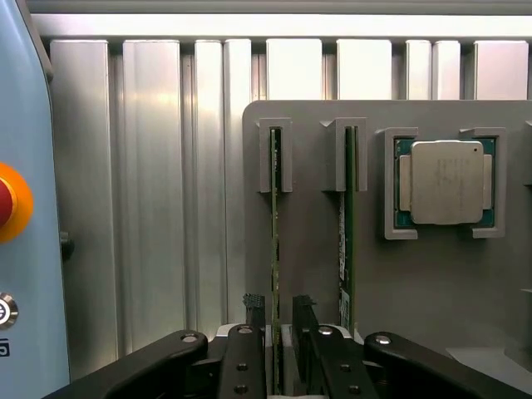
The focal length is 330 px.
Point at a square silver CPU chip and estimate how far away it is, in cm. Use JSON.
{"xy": [441, 181], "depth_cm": 16.7}
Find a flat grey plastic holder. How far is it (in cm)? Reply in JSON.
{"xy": [311, 250], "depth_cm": 18.1}
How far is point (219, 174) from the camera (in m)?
0.187
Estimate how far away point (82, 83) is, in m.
0.181
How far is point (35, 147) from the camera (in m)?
0.146
